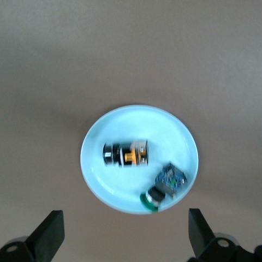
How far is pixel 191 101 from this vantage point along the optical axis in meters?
0.314

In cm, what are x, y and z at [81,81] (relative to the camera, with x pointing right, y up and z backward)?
(-7.4, 7.4, -32.0)

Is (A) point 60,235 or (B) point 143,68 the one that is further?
(B) point 143,68

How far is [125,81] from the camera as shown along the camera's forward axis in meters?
0.314

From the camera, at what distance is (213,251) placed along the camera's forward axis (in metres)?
0.095

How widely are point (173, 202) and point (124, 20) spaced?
28.7 cm

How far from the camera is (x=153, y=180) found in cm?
35.5

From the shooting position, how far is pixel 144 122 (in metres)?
0.328

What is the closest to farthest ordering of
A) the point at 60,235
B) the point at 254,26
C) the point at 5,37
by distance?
1. the point at 60,235
2. the point at 254,26
3. the point at 5,37

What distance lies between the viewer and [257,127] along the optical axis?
31.6 centimetres

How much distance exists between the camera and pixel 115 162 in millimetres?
321

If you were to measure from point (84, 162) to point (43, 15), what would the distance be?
0.221 m

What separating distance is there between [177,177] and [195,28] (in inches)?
8.51

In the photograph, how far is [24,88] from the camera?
0.332 meters

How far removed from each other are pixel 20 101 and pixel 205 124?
28.9 cm

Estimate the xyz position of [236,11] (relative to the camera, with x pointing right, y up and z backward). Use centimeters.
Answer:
(13.9, 15.8, -27.3)

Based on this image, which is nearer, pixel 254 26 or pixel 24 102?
pixel 254 26
